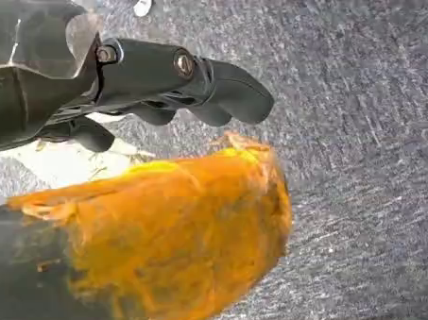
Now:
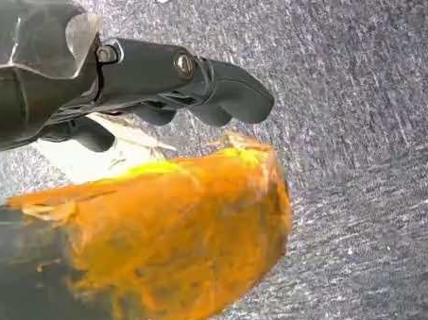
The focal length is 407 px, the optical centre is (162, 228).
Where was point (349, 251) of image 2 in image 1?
[329, 249]
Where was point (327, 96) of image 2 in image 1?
[301, 101]
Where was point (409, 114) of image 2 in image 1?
[379, 116]
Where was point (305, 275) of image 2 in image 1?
[289, 274]
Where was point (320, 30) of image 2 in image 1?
[292, 39]
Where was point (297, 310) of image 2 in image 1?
[283, 309]
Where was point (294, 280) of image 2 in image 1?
[279, 280]
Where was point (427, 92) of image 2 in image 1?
[394, 95]
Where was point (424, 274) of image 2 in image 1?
[401, 268]
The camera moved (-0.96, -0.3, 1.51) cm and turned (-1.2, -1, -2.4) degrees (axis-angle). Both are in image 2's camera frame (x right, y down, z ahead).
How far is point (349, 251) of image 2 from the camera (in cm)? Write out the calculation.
Same point in image 1: (329, 249)
Lens distortion: small
Without the rotation = (329, 249) rotated by (1.2, 1, 2.4) degrees = (336, 248)
Shift in x = 336 - 349 = -13 px
Pixels from centre = 336 - 162 = 174 px
Depth = (focal length * move right - pixels from centre * move ahead) / shift = (407 * (-0.96) - 174 * 1.51) / (-13) = (-390.72 - 262.74) / (-13) = -653.46 / (-13) = 50.3 cm
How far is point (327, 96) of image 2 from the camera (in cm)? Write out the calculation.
Same point in image 1: (301, 101)
Lens distortion: small
Without the rotation = (301, 101) rotated by (1.2, 1, 2.4) degrees = (315, 97)
Shift in x = 315 - 327 = -12 px
Pixels from centre = 315 - 162 = 153 px
Depth = (focal length * move right - pixels from centre * move ahead) / shift = (407 * (-0.96) - 153 * 1.51) / (-12) = (-390.72 - 231.03) / (-12) = -621.75 / (-12) = 51.8 cm
